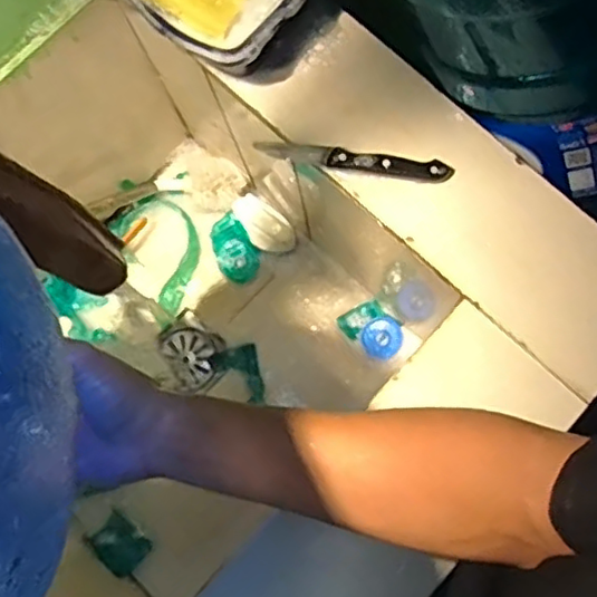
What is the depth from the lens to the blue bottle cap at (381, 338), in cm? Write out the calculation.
Edge pixels: (382, 316), (382, 361)
Real size parallel to the image plane ≈ 6.3 cm
Size in the image = 361 − 316 = 45 px
Focal length ≈ 700 px
Depth = focal length × real size / size in the image = 700 × 6.3 / 45 = 98.0 cm
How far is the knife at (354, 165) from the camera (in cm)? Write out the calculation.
Edge pixels: (255, 148), (453, 175)
Real size parallel to the image plane ≈ 18.4 cm
Size in the image = √((453 − 255)² + (175 − 148)²) = 200 px
Depth = focal length × real size / size in the image = 700 × 18.4 / 200 = 64.4 cm
